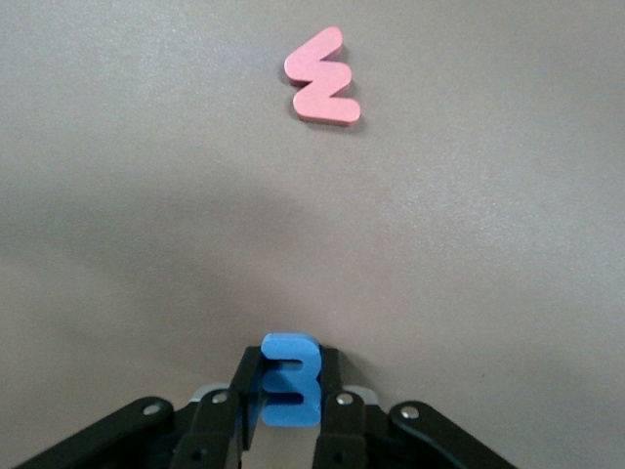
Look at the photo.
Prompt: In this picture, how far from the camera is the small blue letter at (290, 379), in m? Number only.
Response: 0.14

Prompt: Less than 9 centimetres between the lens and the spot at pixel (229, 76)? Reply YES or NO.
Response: NO

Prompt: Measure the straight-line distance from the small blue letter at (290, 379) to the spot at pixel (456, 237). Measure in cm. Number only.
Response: 9

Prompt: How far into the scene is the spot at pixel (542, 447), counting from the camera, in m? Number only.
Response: 0.16

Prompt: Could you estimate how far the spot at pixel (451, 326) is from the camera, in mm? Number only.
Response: 152

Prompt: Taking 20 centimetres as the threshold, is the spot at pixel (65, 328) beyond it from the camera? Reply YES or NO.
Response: NO

